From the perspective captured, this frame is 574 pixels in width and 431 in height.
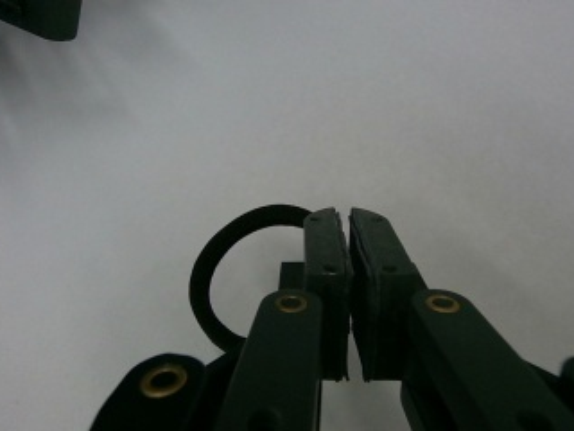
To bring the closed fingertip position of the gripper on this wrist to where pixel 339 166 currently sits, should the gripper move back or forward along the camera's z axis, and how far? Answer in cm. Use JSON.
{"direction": "forward", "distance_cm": 4.6}

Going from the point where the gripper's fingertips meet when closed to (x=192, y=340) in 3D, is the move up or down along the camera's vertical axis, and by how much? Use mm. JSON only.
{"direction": "down", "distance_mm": 34}

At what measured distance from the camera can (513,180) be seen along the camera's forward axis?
139 millimetres

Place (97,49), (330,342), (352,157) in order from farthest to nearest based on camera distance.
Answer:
(97,49), (352,157), (330,342)

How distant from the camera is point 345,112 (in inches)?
6.69

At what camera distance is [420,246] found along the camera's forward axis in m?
0.134

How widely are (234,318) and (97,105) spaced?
0.470 feet

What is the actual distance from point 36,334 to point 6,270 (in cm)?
3.6

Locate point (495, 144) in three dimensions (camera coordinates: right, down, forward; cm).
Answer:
(8.2, -2.8, 14.7)

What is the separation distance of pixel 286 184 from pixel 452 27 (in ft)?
0.368

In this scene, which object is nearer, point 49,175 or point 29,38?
point 49,175

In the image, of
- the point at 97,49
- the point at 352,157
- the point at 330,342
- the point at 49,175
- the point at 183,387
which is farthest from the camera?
the point at 97,49

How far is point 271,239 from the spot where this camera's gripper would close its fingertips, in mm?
40

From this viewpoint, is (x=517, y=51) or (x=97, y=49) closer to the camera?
(x=517, y=51)

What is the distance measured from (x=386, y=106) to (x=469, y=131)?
0.118ft

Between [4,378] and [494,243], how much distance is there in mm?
180

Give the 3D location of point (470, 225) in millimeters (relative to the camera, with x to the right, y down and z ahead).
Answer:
(65, 3, 134)

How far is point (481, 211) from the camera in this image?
13.6 centimetres

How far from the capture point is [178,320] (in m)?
0.141

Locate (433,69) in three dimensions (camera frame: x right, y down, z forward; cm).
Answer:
(6.6, -6.6, 17.1)

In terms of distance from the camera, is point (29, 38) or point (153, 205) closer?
point (153, 205)

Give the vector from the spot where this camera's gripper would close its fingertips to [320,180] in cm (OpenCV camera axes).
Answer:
(-0.2, -2.3, 4.5)

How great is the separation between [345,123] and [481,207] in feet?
0.216

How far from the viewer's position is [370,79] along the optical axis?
6.90 inches

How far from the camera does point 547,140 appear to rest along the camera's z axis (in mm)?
143

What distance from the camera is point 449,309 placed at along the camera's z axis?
0.067 meters

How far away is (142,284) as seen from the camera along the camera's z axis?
0.495ft
